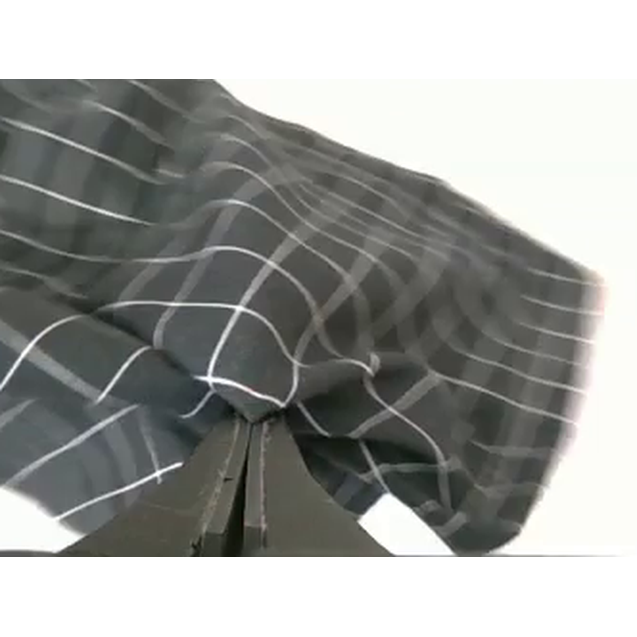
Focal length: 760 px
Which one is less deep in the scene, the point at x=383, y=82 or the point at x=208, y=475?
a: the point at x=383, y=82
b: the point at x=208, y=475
b: the point at x=208, y=475
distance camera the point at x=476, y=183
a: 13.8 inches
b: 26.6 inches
a: 13.8 inches
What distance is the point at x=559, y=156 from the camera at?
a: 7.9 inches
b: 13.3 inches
b: 13.3 inches
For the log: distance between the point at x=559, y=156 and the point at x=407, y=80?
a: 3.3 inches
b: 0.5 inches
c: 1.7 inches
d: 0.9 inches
a: 3.3 inches
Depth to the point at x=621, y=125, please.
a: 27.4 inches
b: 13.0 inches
b: 13.0 inches
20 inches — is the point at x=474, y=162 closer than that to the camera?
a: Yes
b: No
a: Yes
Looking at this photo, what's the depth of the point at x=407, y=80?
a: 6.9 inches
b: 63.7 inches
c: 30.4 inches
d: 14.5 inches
d: 14.5 inches
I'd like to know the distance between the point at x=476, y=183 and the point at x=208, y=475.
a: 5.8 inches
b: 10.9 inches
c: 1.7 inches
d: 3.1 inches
b: 10.9 inches
